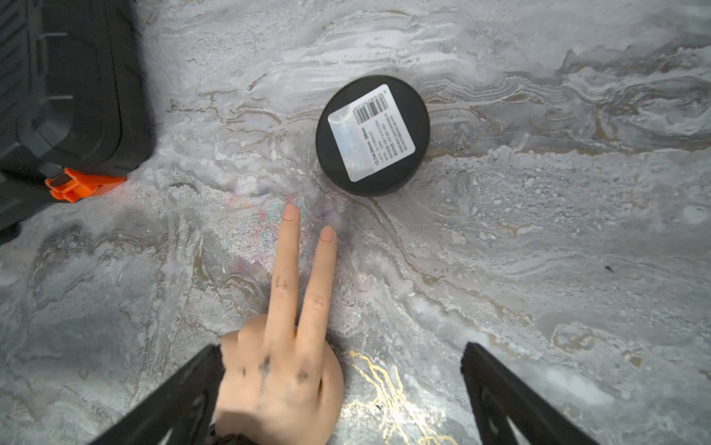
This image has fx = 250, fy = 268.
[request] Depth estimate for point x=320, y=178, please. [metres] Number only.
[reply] 0.210
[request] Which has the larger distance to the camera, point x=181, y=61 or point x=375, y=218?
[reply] point x=181, y=61
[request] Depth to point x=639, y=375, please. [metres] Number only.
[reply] 0.145
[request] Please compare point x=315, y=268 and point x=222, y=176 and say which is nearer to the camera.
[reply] point x=315, y=268
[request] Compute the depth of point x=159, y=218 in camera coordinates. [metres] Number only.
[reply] 0.249
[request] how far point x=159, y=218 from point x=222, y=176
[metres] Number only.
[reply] 0.080
